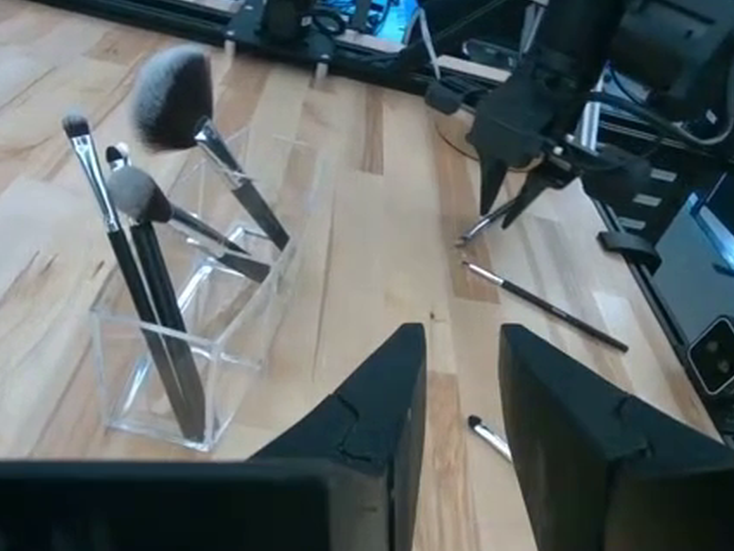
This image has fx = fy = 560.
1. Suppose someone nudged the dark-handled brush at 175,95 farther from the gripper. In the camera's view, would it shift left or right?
left
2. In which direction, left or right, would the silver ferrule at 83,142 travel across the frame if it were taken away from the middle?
left
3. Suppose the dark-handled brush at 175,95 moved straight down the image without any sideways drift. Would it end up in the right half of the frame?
no
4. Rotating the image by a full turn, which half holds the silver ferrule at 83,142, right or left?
left
